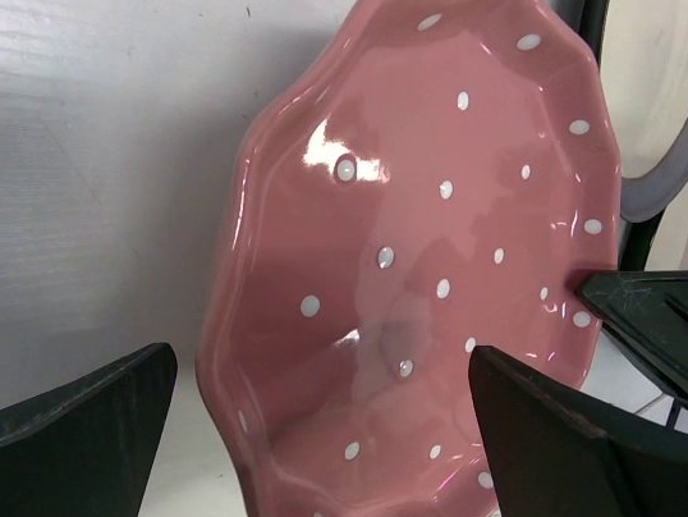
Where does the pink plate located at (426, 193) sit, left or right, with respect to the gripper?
right
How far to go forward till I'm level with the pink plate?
roughly 51 millimeters
